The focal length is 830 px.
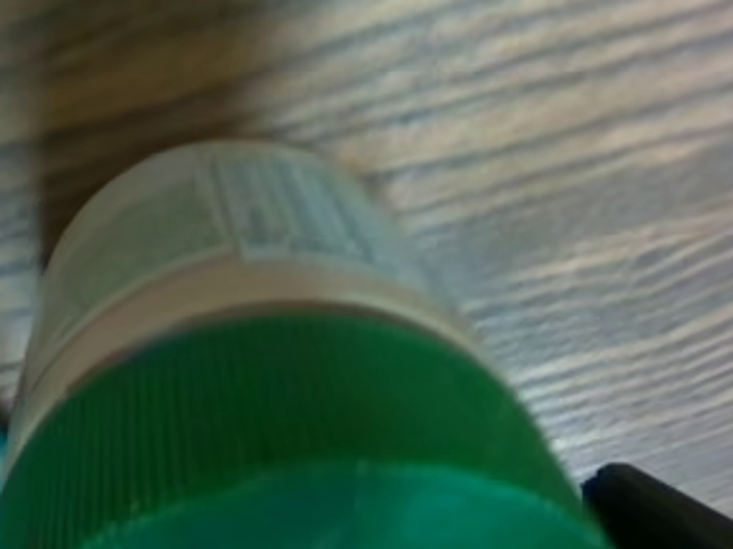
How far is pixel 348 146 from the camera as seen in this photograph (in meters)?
0.147

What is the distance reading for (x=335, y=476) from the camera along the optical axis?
68 mm

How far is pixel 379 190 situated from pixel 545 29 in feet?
0.128

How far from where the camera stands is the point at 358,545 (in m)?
0.068

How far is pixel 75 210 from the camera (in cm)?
13.9

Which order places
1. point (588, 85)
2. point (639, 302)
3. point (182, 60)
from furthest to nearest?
1. point (639, 302)
2. point (588, 85)
3. point (182, 60)

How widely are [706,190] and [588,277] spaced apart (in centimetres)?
2.6

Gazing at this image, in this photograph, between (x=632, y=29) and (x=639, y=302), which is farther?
(x=639, y=302)

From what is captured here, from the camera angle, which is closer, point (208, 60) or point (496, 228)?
point (208, 60)

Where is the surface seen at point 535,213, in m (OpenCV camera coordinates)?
(0.030, -0.012, 0.163)

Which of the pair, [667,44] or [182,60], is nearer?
[182,60]

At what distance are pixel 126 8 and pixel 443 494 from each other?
93 millimetres

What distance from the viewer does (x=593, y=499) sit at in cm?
10.1

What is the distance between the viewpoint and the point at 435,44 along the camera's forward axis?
14.3 cm

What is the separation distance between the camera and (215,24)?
13.1 centimetres

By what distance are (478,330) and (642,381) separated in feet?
0.128

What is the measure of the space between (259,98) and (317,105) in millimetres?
10

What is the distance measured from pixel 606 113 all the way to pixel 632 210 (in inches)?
0.82

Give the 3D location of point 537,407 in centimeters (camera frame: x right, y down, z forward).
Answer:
(3.4, 2.7, 18.5)

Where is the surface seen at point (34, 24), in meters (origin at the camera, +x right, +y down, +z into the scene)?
(-0.053, -0.040, 0.123)

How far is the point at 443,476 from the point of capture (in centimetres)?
7.1

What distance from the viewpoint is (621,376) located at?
7.33 inches

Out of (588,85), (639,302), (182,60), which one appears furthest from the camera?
(639,302)
